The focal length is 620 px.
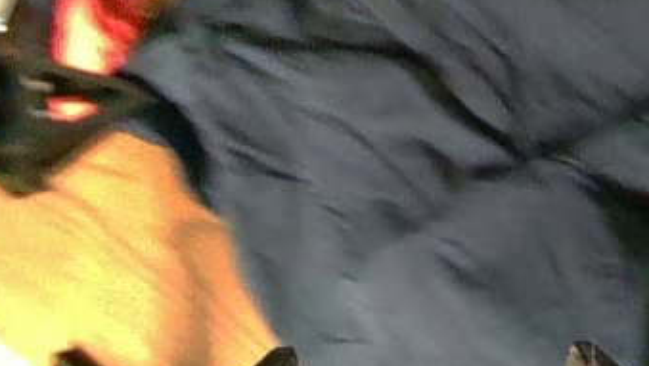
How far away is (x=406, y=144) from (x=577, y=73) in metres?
0.118

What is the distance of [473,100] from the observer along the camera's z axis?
1.167ft

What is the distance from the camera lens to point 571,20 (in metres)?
0.312

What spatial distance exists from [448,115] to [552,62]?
2.84 inches

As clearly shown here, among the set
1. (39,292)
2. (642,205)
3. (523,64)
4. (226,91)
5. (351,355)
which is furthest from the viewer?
(39,292)

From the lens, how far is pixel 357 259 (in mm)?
413

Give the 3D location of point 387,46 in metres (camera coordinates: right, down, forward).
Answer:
(0.042, -0.088, 0.397)

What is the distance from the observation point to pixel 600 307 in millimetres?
294

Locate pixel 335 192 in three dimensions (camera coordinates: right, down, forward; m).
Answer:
(0.010, 0.006, 0.434)

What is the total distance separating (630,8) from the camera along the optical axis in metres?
0.290

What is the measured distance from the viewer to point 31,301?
759 mm

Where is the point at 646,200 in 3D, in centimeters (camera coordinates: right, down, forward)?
(16.2, 0.9, 29.2)

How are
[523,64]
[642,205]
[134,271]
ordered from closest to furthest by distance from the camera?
[642,205]
[523,64]
[134,271]

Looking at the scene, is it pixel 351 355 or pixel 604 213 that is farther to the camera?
pixel 351 355

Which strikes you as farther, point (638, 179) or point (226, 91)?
point (226, 91)

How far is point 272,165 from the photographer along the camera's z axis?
0.477m

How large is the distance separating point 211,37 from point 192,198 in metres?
0.134

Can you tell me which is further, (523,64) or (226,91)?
(226,91)

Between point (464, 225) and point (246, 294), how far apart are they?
213mm

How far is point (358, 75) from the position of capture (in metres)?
0.415

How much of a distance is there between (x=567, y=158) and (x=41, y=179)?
0.328 m

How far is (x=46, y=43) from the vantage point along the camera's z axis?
1.709ft

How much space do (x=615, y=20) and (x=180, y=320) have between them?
43.1cm
